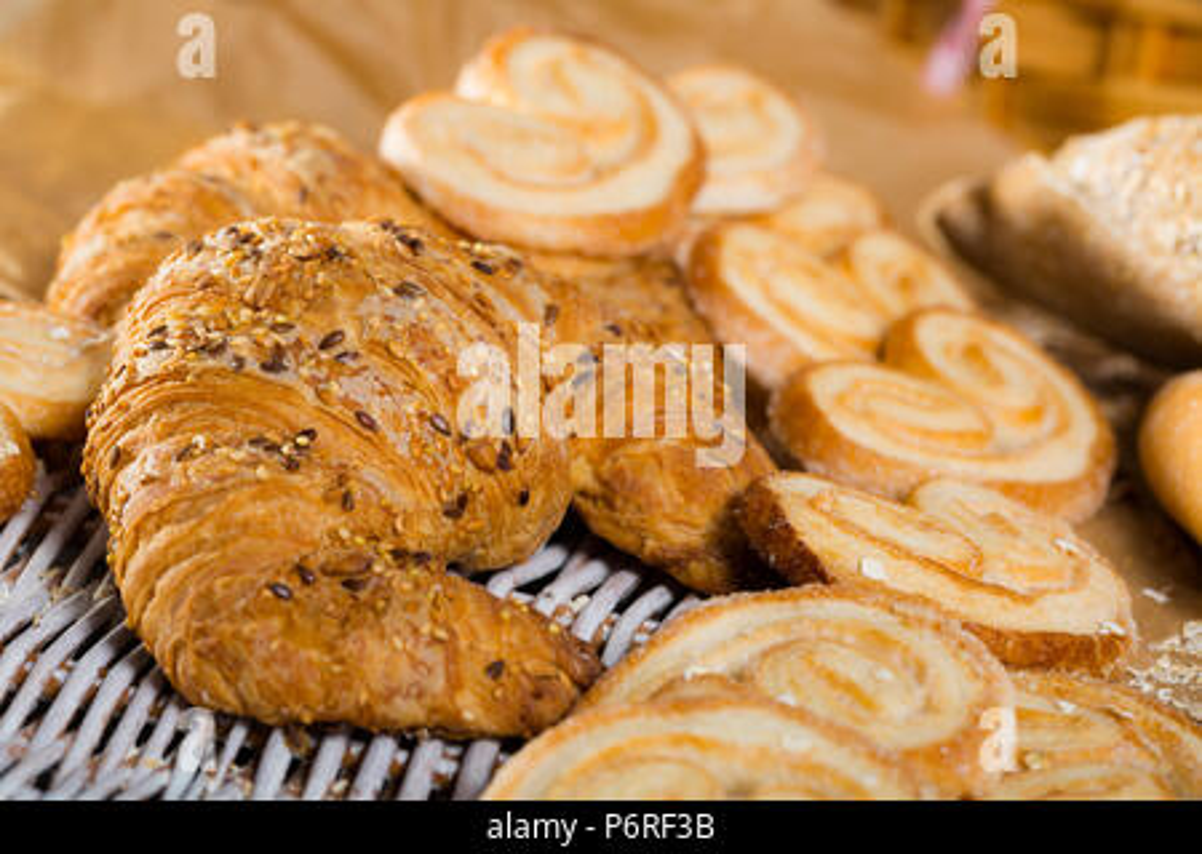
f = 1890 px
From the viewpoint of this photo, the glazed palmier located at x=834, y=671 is 37.7 cm away.
